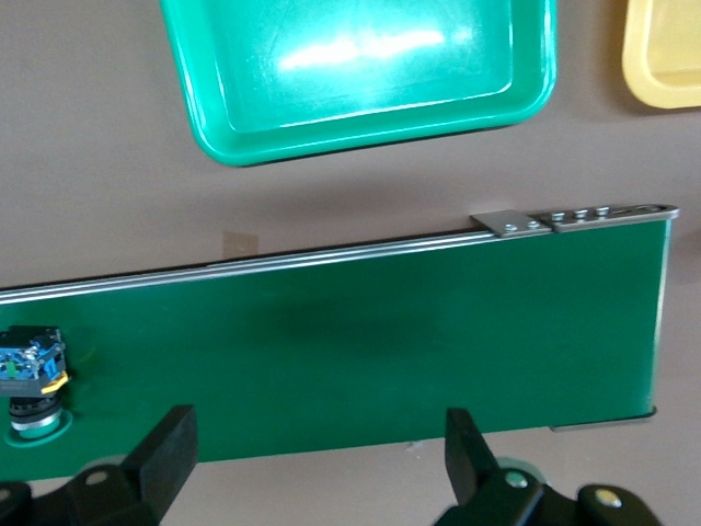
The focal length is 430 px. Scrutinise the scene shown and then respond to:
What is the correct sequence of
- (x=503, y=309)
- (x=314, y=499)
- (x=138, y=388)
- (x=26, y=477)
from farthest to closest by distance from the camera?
(x=314, y=499)
(x=26, y=477)
(x=138, y=388)
(x=503, y=309)

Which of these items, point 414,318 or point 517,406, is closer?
point 414,318

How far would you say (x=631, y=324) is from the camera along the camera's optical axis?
0.950 feet

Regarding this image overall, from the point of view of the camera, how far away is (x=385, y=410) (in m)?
0.311

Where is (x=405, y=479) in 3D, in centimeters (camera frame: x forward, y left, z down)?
(42.4, -5.3, 21.6)

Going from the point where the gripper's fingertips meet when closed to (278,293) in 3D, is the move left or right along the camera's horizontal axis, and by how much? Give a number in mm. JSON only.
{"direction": "left", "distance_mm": 39}

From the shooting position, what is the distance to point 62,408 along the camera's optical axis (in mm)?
312

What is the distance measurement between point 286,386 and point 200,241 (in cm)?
13.8

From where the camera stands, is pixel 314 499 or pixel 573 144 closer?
pixel 573 144

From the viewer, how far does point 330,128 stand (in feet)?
1.009

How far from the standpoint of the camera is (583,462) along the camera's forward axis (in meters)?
0.414

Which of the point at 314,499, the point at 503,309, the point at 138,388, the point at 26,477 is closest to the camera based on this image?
the point at 503,309

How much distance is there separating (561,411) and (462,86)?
0.819 feet

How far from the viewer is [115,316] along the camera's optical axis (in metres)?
0.289

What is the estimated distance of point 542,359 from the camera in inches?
11.72

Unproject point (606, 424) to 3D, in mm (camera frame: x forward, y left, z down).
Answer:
(315, -190, 120)

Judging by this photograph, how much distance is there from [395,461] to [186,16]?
0.415 metres

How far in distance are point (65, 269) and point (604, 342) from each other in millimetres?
428

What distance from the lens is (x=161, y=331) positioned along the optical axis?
11.50 inches

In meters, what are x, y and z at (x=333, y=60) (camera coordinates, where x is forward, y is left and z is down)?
(0.303, 0.014, -0.147)

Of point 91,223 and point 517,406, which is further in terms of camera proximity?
point 91,223

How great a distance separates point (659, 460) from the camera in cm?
41.2

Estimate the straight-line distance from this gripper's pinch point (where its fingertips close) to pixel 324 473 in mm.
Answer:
299

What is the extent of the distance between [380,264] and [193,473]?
314 mm

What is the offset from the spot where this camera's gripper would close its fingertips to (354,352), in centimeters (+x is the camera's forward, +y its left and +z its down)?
(13.2, -1.2, 0.1)

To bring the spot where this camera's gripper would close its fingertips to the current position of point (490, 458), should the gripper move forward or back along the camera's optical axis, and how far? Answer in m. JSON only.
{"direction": "back", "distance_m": 0.048}
